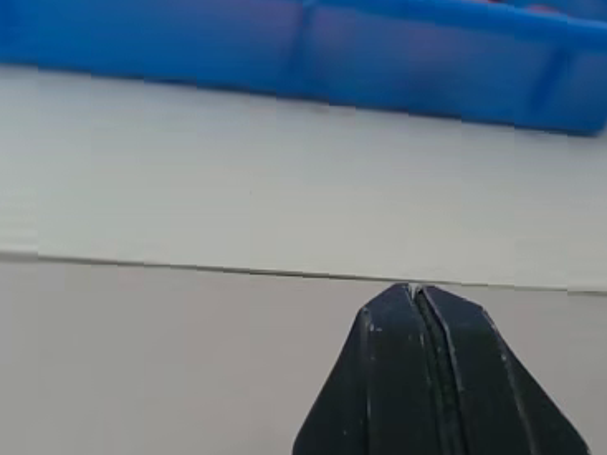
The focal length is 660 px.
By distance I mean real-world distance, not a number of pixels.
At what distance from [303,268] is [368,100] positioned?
0.12 metres

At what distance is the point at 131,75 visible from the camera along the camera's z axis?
28.7cm

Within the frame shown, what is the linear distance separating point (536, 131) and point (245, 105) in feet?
0.48

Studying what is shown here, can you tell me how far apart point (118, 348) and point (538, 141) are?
0.768ft

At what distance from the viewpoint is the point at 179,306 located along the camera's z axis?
0.19 meters

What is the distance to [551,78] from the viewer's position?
30.5 cm

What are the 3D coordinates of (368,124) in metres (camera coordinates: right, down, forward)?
(0.030, -0.047, 0.306)

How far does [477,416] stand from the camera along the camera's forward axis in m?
0.06

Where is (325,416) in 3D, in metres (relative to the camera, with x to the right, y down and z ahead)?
(0.002, 0.020, 0.067)

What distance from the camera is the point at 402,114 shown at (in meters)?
0.32

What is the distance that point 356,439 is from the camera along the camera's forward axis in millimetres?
64

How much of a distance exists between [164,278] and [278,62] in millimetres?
125

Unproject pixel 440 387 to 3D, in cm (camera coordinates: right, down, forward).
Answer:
(1.4, 1.7, 6.6)

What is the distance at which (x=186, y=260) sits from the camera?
21.0cm

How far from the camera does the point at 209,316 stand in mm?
193

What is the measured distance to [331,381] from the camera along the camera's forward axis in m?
0.07
